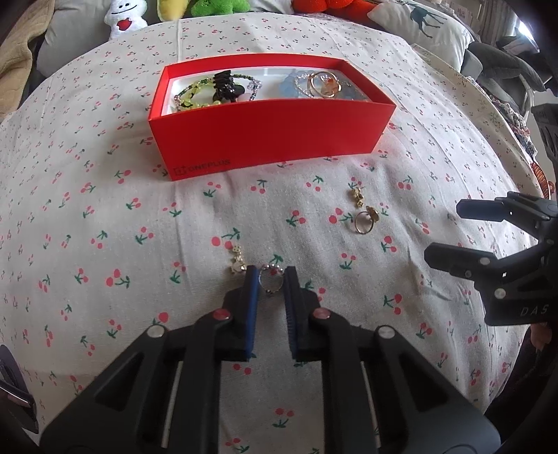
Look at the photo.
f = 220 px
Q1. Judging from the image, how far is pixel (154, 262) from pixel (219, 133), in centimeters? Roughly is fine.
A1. 9 centimeters.

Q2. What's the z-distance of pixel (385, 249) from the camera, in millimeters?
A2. 131 millimeters.

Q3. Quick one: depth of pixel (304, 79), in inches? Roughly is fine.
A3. 6 inches.

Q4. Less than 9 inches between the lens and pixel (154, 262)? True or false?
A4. True.

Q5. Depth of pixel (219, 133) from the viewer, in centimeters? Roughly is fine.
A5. 12 centimeters.

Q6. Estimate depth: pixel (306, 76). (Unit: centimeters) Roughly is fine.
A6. 15 centimeters.

